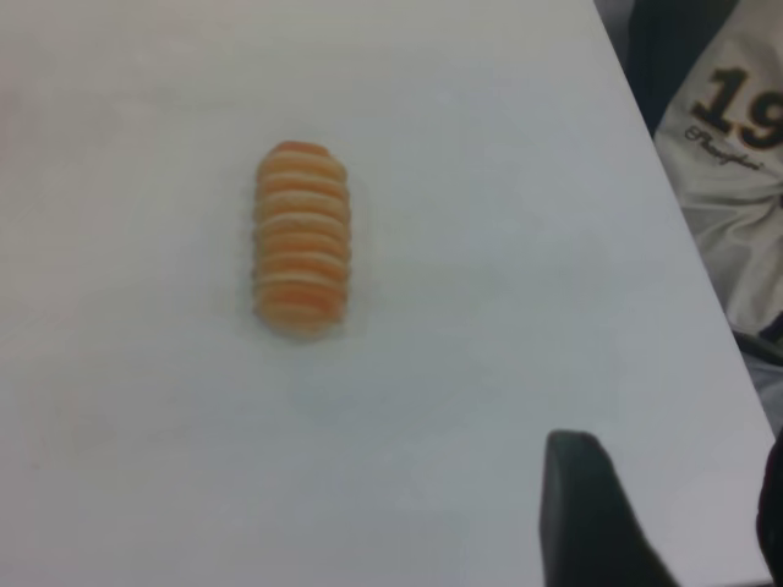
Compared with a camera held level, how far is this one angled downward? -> 58°
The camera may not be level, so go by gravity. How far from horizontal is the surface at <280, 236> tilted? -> 18°
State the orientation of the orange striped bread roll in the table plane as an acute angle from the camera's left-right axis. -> 88°
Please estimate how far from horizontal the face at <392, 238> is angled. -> 0°
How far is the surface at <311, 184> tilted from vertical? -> 79°
